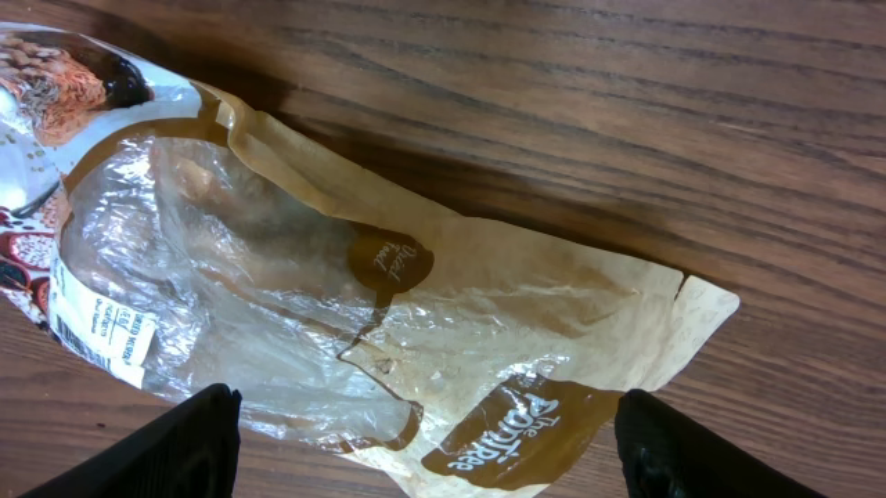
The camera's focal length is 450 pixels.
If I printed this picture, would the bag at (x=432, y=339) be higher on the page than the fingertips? Yes.
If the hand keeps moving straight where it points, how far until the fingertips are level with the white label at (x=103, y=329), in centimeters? Still 4.0 cm.
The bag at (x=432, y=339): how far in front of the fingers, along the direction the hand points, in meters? Around 0.029 m to go.
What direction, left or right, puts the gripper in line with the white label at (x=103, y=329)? Left, no doubt.
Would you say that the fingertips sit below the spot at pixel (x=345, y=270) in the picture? Yes.
